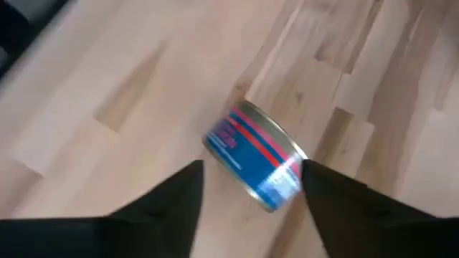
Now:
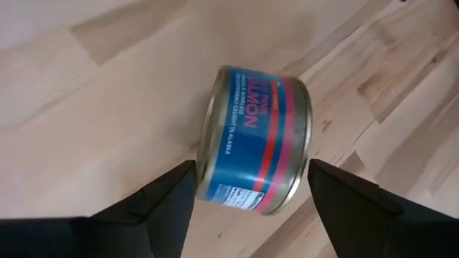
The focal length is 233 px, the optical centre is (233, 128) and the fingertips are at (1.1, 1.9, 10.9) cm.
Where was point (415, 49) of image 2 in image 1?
[354, 0]
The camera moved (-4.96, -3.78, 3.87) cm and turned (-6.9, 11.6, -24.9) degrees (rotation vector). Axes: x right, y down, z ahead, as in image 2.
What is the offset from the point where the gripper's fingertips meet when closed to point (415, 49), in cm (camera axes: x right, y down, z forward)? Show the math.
In image 1: (354, 0)
Lens distortion: small
Corrected for the turn = (354, 0) rotated by (6.9, -11.6, 24.9) degrees = (350, 29)
Parallax in x = 350 - 415 = -65 px
Pixels from centre = 350 - 233 = 117 px
Depth = (focal length * move right - pixels from centre * move ahead) / parallax = (233 * (-4.96) - 117 * 3.87) / (-65) = (-1155.68 - 452.79) / (-65) = -1608.47 / (-65) = 24.7 cm
Right of the camera: about 19.5 cm
Down from the camera: about -8.6 cm
From the fingertips = (right, down, depth) - fingertips = (19.5, -8.6, 24.7) - (1.1, 1.9, 10.9) = (18.4, -10.5, 13.8) cm
Between the fingers? no
